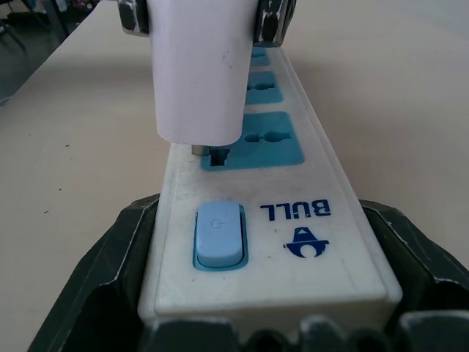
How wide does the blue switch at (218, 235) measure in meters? 0.011
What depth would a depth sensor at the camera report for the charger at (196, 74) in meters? 0.070
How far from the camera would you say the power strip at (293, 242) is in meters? 0.069
